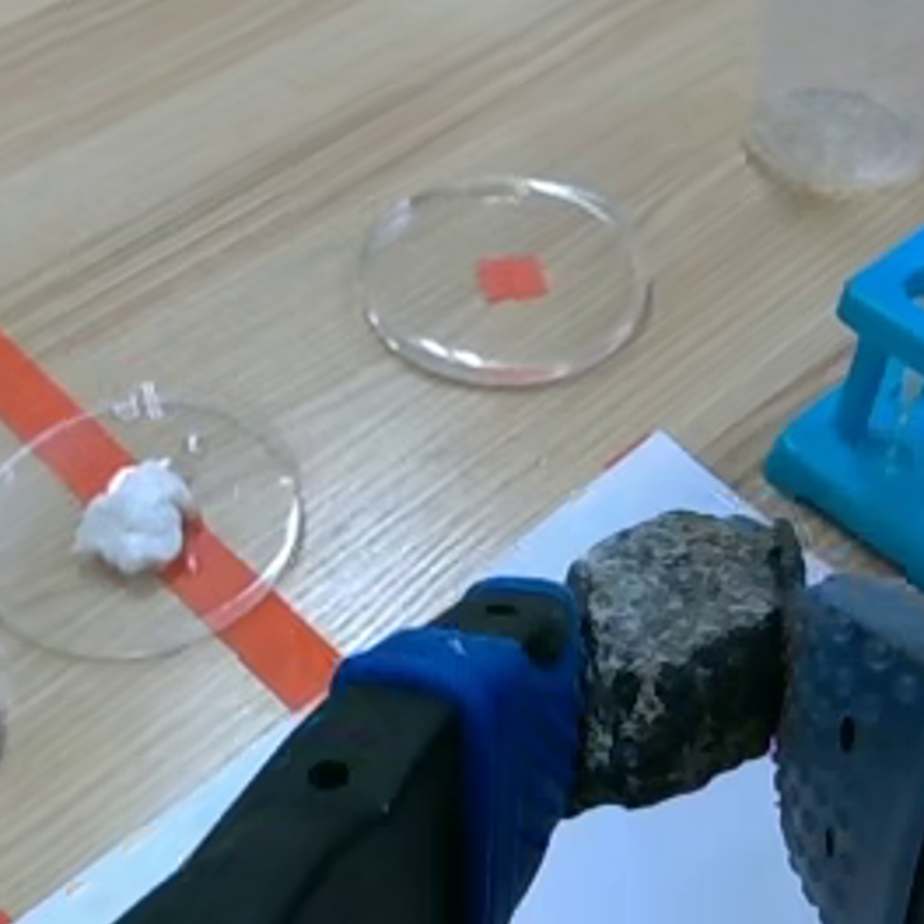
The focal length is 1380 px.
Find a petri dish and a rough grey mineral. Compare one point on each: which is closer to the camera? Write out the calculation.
Petri dish: at (502, 278), depth ≈ 43.6 cm
Rough grey mineral: at (680, 600), depth ≈ 14.2 cm
Depths: 14.2 < 43.6
Closer: rough grey mineral
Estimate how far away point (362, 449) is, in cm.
39.4
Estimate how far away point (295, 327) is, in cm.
42.2
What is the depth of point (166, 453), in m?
0.390
